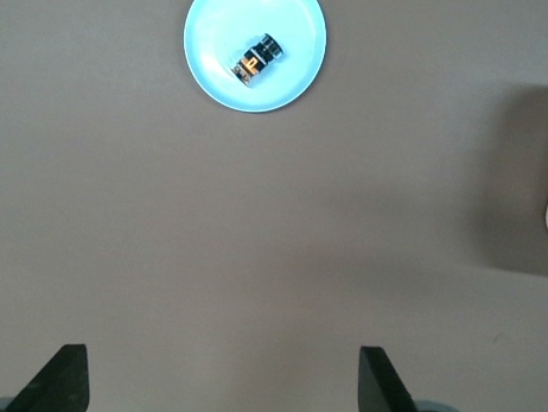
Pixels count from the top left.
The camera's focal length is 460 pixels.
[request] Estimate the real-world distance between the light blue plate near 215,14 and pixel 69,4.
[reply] 20.0 cm
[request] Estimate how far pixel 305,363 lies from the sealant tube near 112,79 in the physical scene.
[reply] not visible
